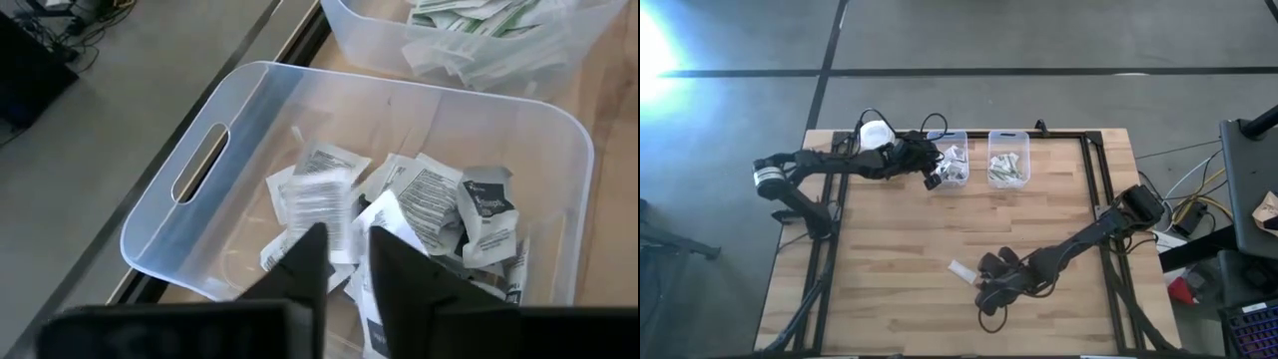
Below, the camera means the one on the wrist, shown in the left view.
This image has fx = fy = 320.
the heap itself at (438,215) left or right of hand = right
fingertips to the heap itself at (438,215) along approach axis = 5.7 cm
